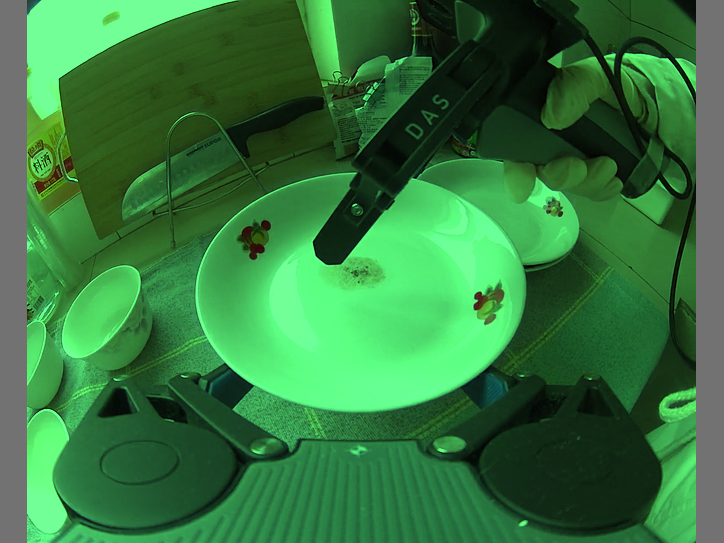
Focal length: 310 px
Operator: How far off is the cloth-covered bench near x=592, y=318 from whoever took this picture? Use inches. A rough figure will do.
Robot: I'd estimate 9 inches.
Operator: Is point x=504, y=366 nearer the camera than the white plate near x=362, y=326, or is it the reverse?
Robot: Should be the white plate near x=362, y=326.
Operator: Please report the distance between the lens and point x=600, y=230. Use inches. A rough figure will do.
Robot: Around 12 inches.
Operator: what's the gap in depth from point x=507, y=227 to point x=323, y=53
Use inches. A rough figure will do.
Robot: Point x=323, y=53 sits 5 inches further back.
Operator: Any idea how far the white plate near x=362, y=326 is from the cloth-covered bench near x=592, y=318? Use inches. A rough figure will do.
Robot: About 8 inches apart.
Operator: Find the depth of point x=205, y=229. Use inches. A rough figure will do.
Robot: Maybe 15 inches.
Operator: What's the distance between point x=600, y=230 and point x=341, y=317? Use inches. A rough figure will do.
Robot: Estimated: 14 inches.
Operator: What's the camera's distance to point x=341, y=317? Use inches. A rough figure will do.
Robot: Its depth is about 6 inches.
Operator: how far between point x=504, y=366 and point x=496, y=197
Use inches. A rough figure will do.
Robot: About 8 inches, straight-line.
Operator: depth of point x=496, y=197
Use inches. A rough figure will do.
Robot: That's 13 inches.
